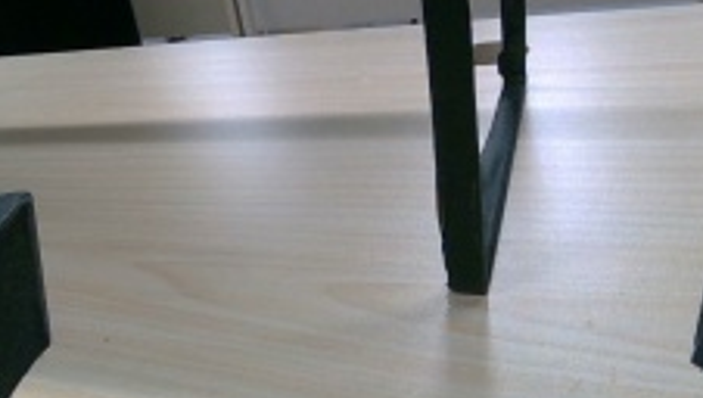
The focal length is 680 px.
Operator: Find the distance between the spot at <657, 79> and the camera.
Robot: approx. 36.6cm
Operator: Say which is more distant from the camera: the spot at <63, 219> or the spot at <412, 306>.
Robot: the spot at <63, 219>
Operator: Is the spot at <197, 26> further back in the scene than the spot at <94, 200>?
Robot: yes
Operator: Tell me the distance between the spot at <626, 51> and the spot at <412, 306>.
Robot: approx. 26.2cm
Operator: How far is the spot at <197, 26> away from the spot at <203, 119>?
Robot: approx. 156.5cm
